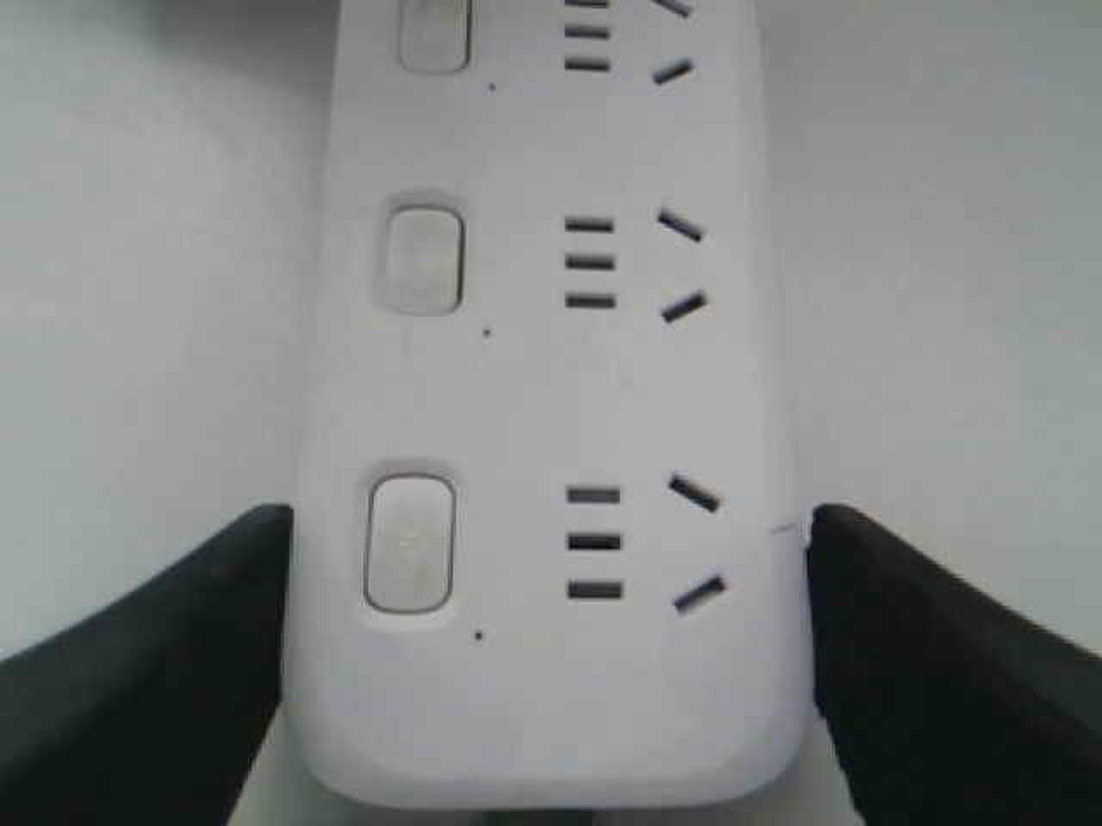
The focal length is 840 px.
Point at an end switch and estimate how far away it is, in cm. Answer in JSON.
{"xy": [410, 541], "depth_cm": 11.3}
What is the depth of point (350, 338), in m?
0.121
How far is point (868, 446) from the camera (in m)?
0.150
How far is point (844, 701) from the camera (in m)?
0.109
